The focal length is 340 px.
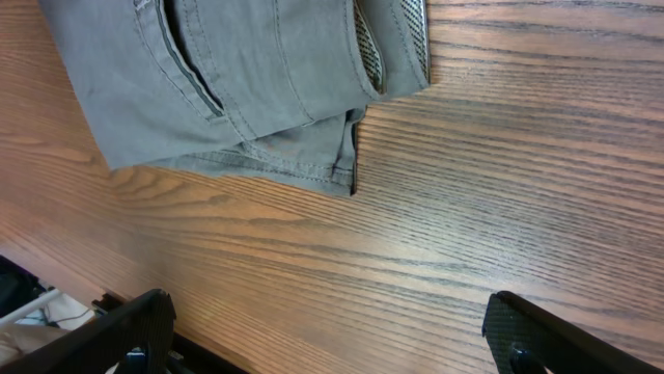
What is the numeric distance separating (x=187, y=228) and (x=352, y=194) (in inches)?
7.00

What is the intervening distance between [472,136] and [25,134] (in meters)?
0.49

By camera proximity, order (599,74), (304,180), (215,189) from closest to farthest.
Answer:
(599,74), (304,180), (215,189)

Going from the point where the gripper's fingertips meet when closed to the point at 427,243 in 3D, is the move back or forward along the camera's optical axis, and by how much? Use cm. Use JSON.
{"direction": "forward", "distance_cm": 10.3}

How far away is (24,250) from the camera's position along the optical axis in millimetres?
556

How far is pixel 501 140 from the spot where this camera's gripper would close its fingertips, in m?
0.12

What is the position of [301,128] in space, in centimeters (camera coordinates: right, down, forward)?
(-1.7, -3.5, 20.9)

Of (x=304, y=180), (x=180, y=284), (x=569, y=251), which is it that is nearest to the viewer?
(x=569, y=251)

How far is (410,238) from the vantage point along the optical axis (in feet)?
0.66

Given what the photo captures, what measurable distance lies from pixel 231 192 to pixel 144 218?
136 mm

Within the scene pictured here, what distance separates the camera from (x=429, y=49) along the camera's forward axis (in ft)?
0.53

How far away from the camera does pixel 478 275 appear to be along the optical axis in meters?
0.19

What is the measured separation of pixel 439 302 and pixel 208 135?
18.5 centimetres

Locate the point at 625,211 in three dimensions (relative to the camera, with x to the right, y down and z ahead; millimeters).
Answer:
(131, 11, 147)

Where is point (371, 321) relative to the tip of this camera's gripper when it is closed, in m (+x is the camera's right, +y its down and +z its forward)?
(0.031, 0.063, 0.146)

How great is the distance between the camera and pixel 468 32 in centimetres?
15.1

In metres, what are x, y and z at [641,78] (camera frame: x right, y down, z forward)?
(0.122, -0.042, 0.130)

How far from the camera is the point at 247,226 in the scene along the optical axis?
26.8 centimetres

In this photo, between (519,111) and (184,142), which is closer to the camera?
(519,111)

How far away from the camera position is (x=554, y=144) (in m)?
0.15

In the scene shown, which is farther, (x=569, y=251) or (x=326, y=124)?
(x=326, y=124)

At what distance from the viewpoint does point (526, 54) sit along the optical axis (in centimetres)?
14.4

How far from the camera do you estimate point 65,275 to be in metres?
0.51

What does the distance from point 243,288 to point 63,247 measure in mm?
343

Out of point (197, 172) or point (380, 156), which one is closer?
point (380, 156)

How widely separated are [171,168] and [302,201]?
132mm

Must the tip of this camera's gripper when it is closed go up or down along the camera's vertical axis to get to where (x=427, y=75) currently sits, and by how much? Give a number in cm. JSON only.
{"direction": "up", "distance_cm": 8.9}
